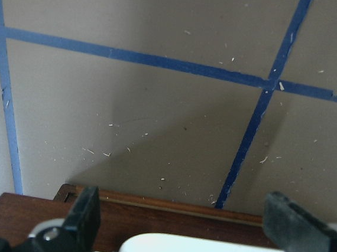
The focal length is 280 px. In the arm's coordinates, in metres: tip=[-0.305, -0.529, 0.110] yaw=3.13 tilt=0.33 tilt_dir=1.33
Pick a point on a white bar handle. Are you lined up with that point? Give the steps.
White bar handle: at (205, 248)
Going straight down, the gripper lands at: (185, 101)
Offset right in the image ≈ 0.017 m
Offset up in the image ≈ -0.048 m
Image right, in the arm's axes = (cos(yaw), sin(yaw)) = (cos(3.13), sin(3.13)) = (-1.000, 0.012)
Image up, in the arm's axes = (-sin(yaw), cos(yaw)) = (-0.012, -1.000)
Move = offset right × image right + offset up × image up = 0.017 × (-1.000, 0.012) + (-0.048) × (-0.012, -1.000) = (-0.016, 0.048) m
Target = tip + move = (-0.305, -0.529) + (-0.016, 0.048) = (-0.321, -0.481) m
Length of the move = √((-0.016)² + 0.048²) = 0.051 m
Lined up (within 0.02 m)? 0.051 ≥ 0.02, so no
